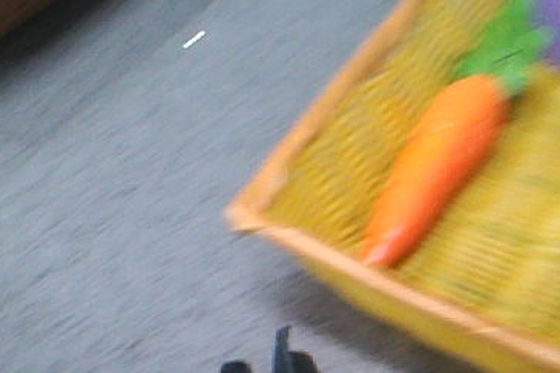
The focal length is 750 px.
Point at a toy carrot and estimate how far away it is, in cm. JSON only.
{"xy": [454, 135], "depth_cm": 38.9}
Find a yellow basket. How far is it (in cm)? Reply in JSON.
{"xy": [523, 270], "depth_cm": 36.9}
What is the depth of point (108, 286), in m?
0.372
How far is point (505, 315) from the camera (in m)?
0.350
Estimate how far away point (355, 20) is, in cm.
53.9
